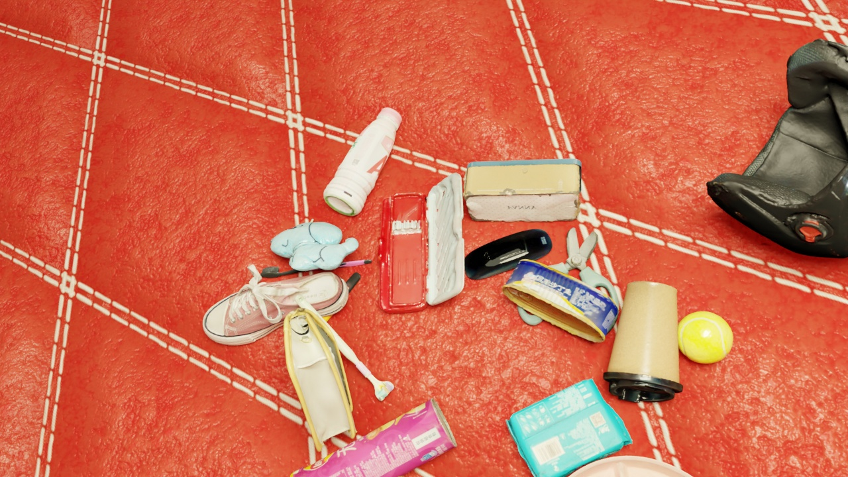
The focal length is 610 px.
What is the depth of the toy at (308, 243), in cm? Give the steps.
Edge pixels: (270, 248), (358, 244)
Actual size ≈ 13.8 cm
Size in pixels = sqrt((358 - 270)^2 + (248 - 244)^2) = 88 px
Depth = focal length * actual size / size in pixels = 610 * 13.8 / 88 = 95.7 cm
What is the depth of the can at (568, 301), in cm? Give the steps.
Edge pixels: (510, 276), (613, 326)
Actual size ≈ 15.2 cm
Size in pixels = sqrt((613 - 510)^2 + (326 - 276)^2) = 114 px
Depth = focal length * actual size / size in pixels = 610 * 15.2 / 114 = 81.3 cm
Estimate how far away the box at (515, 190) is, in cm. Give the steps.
Edge pixels: (463, 190), (580, 190)
Actual size ≈ 17.4 cm
Size in pixels = 580 - 463 = 117 px
Depth = focal length * actual size / size in pixels = 610 * 17.4 / 117 = 90.7 cm
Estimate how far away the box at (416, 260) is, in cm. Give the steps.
Edge pixels: (458, 174), (386, 311)
Actual size ≈ 23.5 cm
Size in pixels = sqrt((458 - 386)^2 + (311 - 174)^2) = 155 px
Depth = focal length * actual size / size in pixels = 610 * 23.5 / 155 = 92.5 cm
